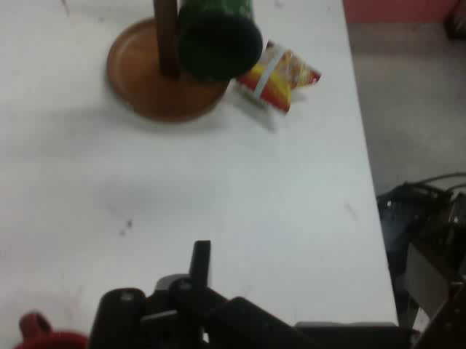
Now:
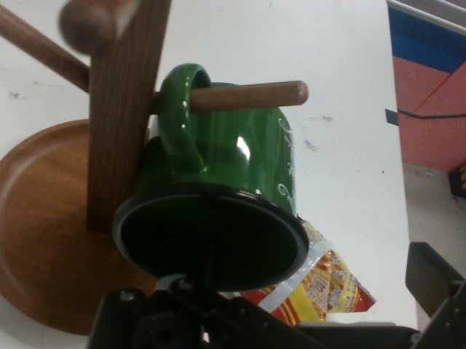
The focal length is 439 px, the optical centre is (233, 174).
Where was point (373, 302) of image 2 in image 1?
[320, 75]
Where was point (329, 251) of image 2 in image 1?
[287, 52]
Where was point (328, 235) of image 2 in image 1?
[296, 55]
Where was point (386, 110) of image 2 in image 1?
out of view
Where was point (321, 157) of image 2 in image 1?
[286, 11]
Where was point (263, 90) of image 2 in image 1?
out of view
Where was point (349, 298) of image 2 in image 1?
[305, 76]
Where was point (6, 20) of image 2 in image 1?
out of view
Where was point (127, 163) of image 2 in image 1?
[172, 21]
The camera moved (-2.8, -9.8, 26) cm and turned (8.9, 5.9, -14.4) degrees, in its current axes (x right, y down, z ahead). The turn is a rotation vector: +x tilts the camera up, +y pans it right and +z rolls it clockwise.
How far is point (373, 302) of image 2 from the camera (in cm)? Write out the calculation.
Same point in image 1: (320, 75)
Lens distortion: small
Without the rotation = (320, 75) rotated by (-8.9, -5.9, 14.4) degrees = (286, 163)
Disparity in y = 163 - 302 = -139 px
Pixels from centre = 163 - 174 = -11 px
Depth = (focal length * move down - pixels from centre * move ahead) / disparity = (439 * (-9.8) - (-11) * 26) / (-139) = (-4302.2 - (-286)) / (-139) = -4016.2 / (-139) = 28.9 cm
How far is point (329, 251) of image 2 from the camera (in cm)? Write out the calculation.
Same point in image 1: (287, 52)
Lens distortion: small
Without the rotation = (287, 52) rotated by (-8.9, -5.9, 14.4) degrees = (260, 134)
Disparity in y = 134 - 251 = -117 px
Pixels from centre = 134 - 174 = -40 px
Depth = (focal length * move down - pixels from centre * move ahead) / disparity = (439 * (-9.8) - (-40) * 26) / (-117) = (-4302.2 - (-1040)) / (-117) = -3262.2 / (-117) = 27.9 cm
